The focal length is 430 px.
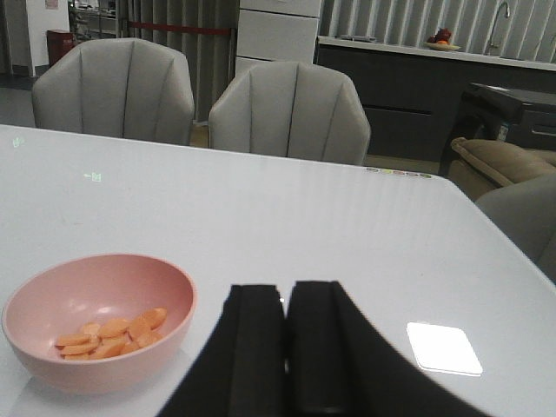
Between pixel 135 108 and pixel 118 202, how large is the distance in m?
0.84

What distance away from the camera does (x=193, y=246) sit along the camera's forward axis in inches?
20.99

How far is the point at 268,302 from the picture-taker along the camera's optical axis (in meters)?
0.11

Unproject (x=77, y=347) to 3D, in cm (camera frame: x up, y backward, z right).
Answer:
(-11.8, -34.2, -15.7)

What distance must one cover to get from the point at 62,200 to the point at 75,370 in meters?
0.39

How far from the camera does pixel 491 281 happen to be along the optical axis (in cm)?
53.8

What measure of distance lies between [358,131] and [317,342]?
1.18 m

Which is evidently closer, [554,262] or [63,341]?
[63,341]

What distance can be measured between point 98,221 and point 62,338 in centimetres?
23.6

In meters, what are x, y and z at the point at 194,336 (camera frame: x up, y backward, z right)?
(-0.122, -0.381, -0.072)

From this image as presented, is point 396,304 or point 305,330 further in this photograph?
point 396,304

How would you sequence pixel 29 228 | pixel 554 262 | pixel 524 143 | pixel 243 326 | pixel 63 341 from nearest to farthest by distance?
1. pixel 243 326
2. pixel 63 341
3. pixel 29 228
4. pixel 554 262
5. pixel 524 143

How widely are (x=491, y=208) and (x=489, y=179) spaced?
745 millimetres

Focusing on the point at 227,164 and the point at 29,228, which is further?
the point at 227,164

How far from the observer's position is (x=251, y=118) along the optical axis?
132.3cm

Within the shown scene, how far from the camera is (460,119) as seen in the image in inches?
83.40

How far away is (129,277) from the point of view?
38.3 cm

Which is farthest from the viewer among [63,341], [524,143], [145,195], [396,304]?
[524,143]

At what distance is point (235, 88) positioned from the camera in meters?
1.28

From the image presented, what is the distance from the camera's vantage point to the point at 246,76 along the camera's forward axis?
130.7cm

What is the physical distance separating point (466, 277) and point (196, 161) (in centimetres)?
51.8

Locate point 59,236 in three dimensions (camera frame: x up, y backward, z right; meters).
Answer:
(-0.046, -0.517, -0.259)

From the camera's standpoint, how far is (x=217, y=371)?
0.08 m
